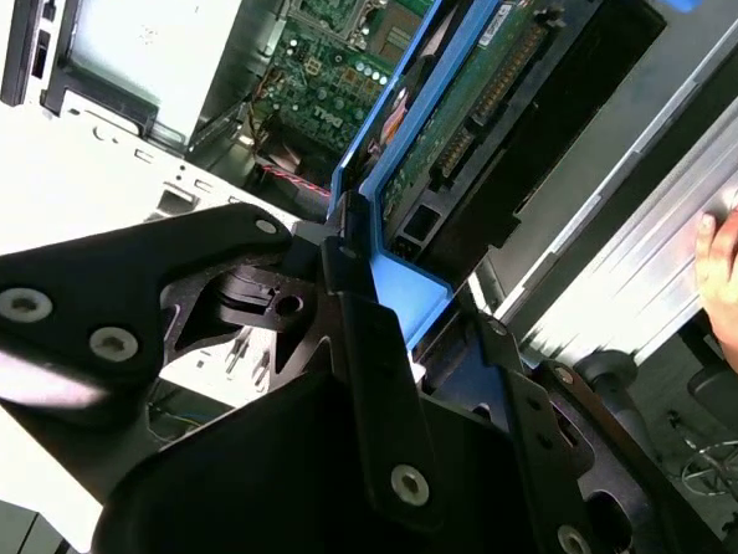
[request] Find the depth of the spot at (430, 518).
(A) 2 cm (B) 4 cm (C) 10 cm (D) 6 cm
[reply] D
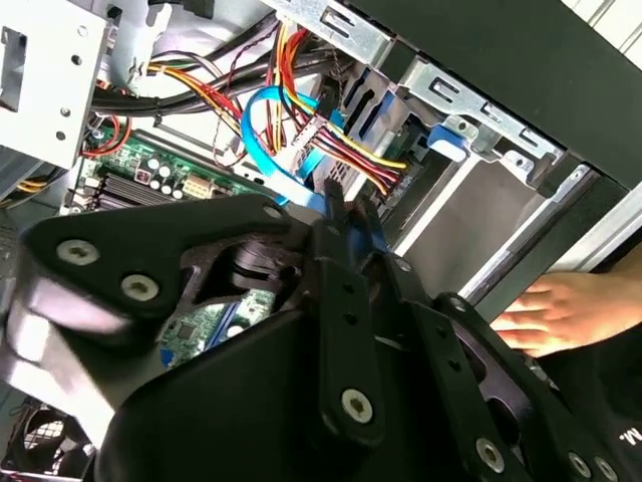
[request] Find the depth of the spot at (174, 216).
(A) 20 cm (B) 9 cm (C) 13 cm (D) 6 cm
[reply] B
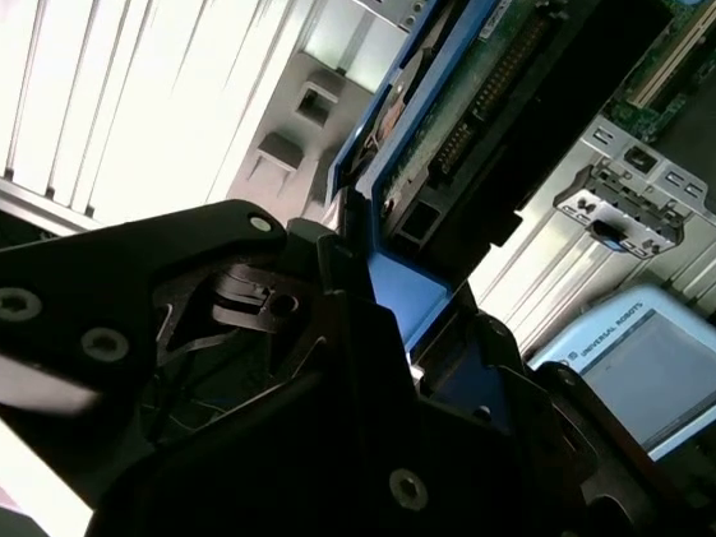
[request] Find the depth of the spot at (35, 120).
(A) 12 cm (B) 23 cm (C) 91 cm (D) 46 cm
[reply] D
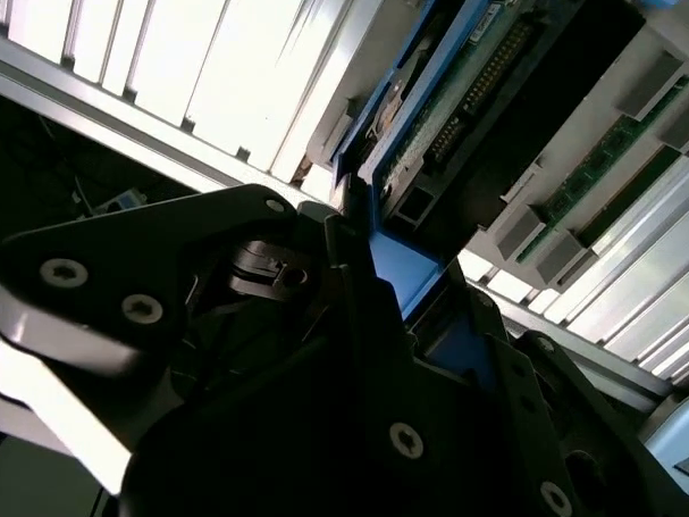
[request] Find the depth of the spot at (58, 161).
(A) 55 cm (B) 117 cm
[reply] B
